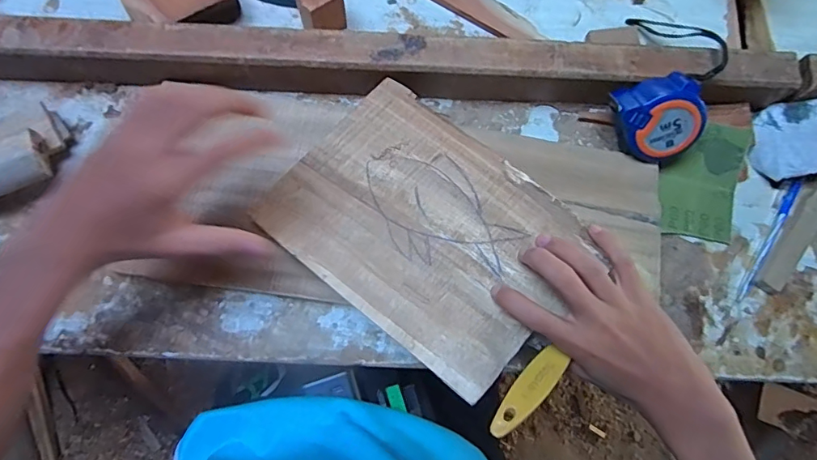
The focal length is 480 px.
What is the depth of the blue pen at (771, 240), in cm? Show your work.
Edge pixels: (798, 179), (739, 302)
Physical size across the line of sight ≈ 11.6 cm
Apparent size = √((798 - 739)² + (302 - 179)²) = 136 px
Depth = focal length · physical size / apparent size = 480 · 11.6 / 136 = 40.9 cm
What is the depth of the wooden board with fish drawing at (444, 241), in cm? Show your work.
Edge pixels: (338, 124), (565, 313)
Physical size across the line of sight ≈ 22.1 cm
Apparent size = √((565 - 338)² + (313 - 124)²) = 295 px
Depth = focal length · physical size / apparent size = 480 · 22.1 / 295 = 36.0 cm
